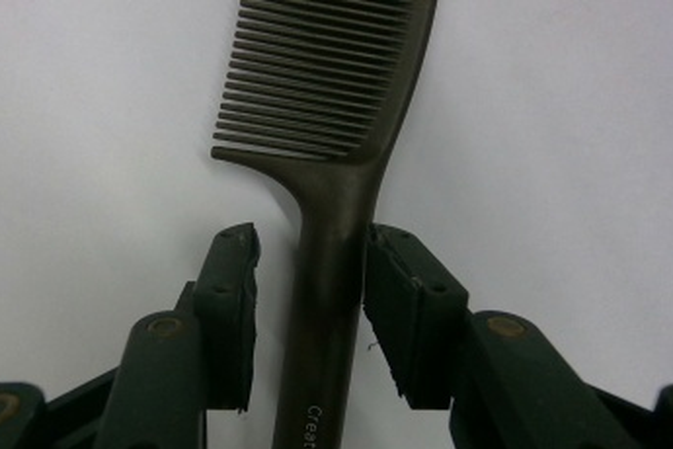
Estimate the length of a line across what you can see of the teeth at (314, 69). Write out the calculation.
Real size ≈ 4.0 cm
Edge pixels: (230, 53), (389, 84)
Size in pixels = sqrt((389 - 230)^2 + (84 - 53)^2) = 162 px
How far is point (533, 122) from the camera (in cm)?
12.7
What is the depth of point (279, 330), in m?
0.123
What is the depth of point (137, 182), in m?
0.112
